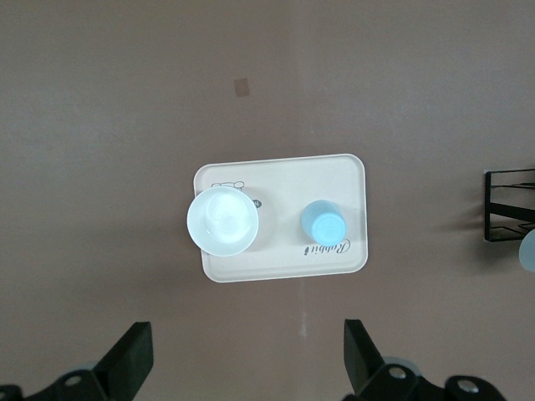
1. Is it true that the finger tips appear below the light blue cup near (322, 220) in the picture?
yes
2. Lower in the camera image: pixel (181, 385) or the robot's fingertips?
pixel (181, 385)
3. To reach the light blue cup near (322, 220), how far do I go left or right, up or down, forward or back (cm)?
right 9.1 cm, up 0.6 cm and forward 34.3 cm
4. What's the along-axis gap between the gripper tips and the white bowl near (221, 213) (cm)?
41.4 cm
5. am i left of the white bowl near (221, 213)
no
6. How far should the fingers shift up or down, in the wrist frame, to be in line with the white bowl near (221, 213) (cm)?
up 0.9 cm
